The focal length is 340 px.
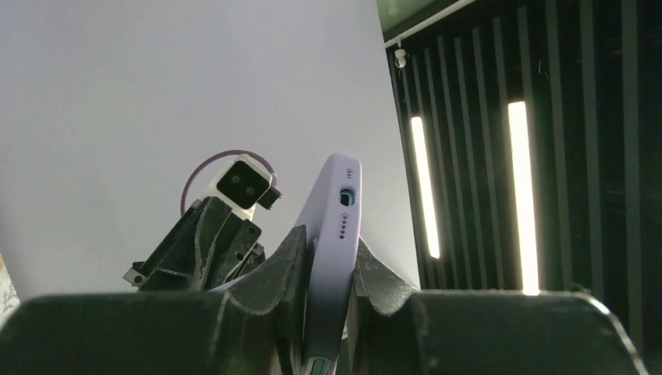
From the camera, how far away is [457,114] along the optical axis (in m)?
2.317

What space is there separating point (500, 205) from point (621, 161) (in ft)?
2.361

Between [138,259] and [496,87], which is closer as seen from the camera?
[138,259]

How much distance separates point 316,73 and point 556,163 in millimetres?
1466

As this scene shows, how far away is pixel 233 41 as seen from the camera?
0.784 m

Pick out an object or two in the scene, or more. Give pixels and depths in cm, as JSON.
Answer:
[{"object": "lilac case", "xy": [336, 206], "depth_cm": 11.3}]

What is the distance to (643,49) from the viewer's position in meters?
1.314

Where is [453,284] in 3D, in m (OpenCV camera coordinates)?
(1.037, 0.806, 2.879)

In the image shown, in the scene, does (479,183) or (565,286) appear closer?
(565,286)

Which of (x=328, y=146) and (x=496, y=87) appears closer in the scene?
(x=328, y=146)

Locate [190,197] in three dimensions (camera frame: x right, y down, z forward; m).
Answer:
(-0.335, 0.015, 0.786)

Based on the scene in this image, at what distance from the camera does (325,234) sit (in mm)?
106

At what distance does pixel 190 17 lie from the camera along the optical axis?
746 millimetres

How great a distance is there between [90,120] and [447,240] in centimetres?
257.4

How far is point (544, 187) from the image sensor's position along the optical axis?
1.844 metres

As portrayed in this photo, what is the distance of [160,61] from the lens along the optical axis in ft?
2.411

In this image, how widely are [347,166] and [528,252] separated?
2273mm

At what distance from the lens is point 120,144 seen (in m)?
0.723
